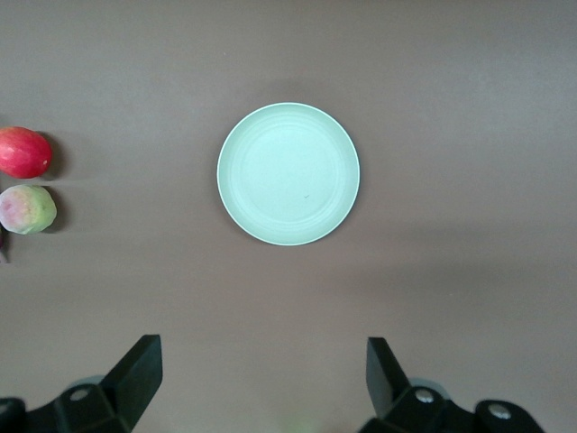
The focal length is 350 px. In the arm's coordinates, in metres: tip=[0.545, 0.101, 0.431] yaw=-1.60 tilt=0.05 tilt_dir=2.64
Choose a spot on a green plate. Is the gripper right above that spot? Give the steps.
Green plate: pixel (288, 175)
Going straight down, the gripper lands at: (287, 212)
Offset right in the picture: about 0.003 m
Offset up in the picture: about 0.060 m
Picture right, in the arm's axes = (cos(yaw), sin(yaw)) = (cos(-1.60), sin(-1.60)) = (-0.029, -1.000)
Picture up, in the arm's axes = (-sin(yaw), cos(yaw)) = (1.000, -0.029)
Move = offset right * picture right + offset up * picture up = 0.003 * (-0.029, -1.000) + 0.060 * (1.000, -0.029) = (0.060, -0.005) m
Goal = tip + move = (0.545, 0.101) + (0.060, -0.005) = (0.605, 0.096) m
Distance to move = sqrt(0.060^2 + (-0.005)^2) = 0.060 m
Lined up (within 0.02 m)? 0.060 >= 0.02, so no
